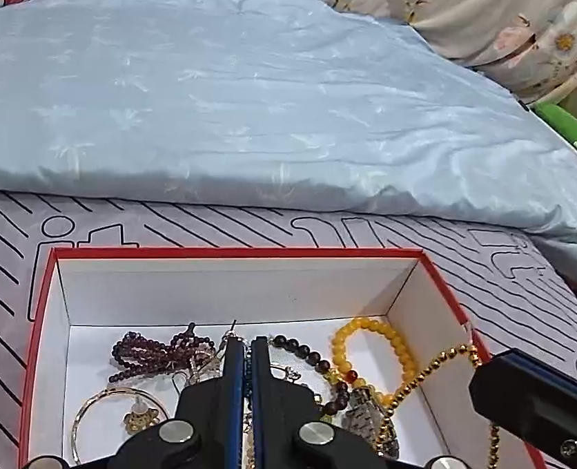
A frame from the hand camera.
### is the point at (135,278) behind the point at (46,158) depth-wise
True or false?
false

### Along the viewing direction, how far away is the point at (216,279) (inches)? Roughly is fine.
Somewhere near 9 inches.

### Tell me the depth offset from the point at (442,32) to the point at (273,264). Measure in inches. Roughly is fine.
About -32 inches.

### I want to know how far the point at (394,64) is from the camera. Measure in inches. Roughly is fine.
I'd say 33 inches.

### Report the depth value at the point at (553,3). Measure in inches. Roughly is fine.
The depth is 36 inches.

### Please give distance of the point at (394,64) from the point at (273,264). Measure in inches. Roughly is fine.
About 29 inches, straight-line.

